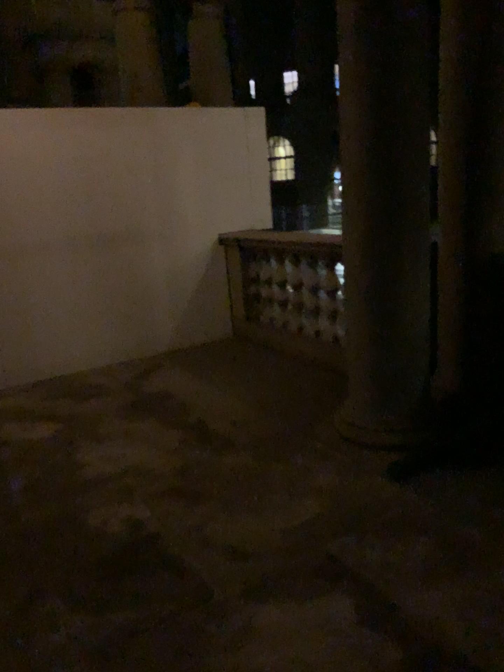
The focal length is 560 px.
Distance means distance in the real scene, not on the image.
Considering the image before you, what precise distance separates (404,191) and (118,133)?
294cm

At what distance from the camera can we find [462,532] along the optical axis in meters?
2.21

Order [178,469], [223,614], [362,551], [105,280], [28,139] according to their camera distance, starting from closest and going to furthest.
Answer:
[223,614] → [362,551] → [178,469] → [28,139] → [105,280]

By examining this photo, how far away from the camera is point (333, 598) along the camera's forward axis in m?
1.92

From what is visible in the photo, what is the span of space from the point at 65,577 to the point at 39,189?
3.20 metres

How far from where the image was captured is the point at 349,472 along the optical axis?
8.95 feet

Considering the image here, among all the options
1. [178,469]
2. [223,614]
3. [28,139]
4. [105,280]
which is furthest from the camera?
[105,280]

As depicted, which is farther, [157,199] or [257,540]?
[157,199]

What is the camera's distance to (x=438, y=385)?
3.11 m

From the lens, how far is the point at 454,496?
8.07ft

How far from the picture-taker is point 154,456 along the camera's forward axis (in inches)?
122

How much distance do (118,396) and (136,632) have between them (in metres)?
2.36

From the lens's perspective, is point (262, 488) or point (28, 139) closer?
point (262, 488)

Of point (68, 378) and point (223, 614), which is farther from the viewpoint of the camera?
point (68, 378)

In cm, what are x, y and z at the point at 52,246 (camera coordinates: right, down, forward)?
(-159, -66, 452)

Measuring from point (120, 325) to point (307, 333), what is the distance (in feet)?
5.37

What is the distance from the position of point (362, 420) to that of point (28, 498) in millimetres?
1682

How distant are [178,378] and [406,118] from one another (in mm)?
2602

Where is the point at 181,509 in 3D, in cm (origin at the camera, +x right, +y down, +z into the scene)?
(-31, 81, 254)

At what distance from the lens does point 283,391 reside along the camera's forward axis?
12.9 feet

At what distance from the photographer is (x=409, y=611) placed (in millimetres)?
1827

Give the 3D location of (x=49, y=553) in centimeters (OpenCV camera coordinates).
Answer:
(-82, 91, 229)

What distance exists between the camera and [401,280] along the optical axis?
2.64 metres
